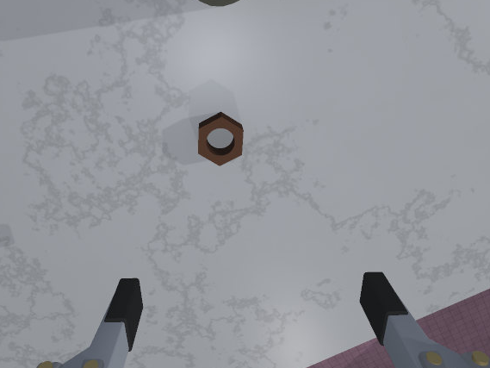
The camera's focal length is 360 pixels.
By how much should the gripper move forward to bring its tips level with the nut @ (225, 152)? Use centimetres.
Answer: approx. 12.5 cm
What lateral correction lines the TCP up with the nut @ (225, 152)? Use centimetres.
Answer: left: 1.1 cm
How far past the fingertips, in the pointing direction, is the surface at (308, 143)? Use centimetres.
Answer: approx. 13.8 cm
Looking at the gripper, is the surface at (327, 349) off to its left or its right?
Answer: right
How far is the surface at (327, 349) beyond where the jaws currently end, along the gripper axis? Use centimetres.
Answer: approx. 13.6 cm
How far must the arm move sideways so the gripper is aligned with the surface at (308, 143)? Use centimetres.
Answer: right: 5.4 cm
